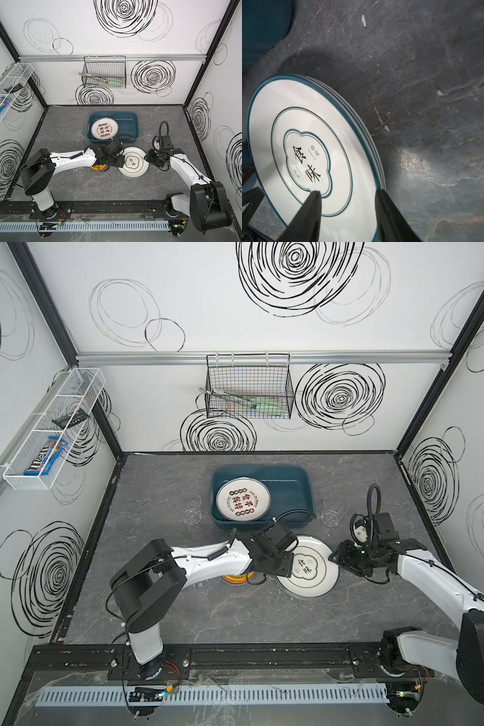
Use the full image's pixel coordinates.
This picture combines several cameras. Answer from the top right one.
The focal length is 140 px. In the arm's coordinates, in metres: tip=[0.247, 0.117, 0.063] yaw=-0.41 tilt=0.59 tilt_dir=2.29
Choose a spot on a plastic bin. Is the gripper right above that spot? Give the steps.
Plastic bin: pixel (244, 38)
Going straight down, the gripper lands at: (360, 176)
Offset right in the picture ≈ -0.108 m
Offset up in the picture ≈ 0.109 m
Picture right, in the arm's axes = (cos(yaw), sin(yaw)) = (cos(-0.41), sin(-0.41)) = (0.917, -0.399)
Picture up, in the arm's axes = (-sin(yaw), cos(yaw)) = (0.399, 0.917)
Move = offset right · picture right + offset up · picture up = -0.108 · (0.917, -0.399) + 0.109 · (0.399, 0.917) = (-0.056, 0.143) m
Goal = tip + move = (0.247, 0.117) + (-0.056, 0.143) = (0.191, 0.260) m
Length of the move = √((-0.056)² + 0.143²) = 0.154 m
Lined up (within 0.02 m)? 0.154 ≥ 0.02, so no
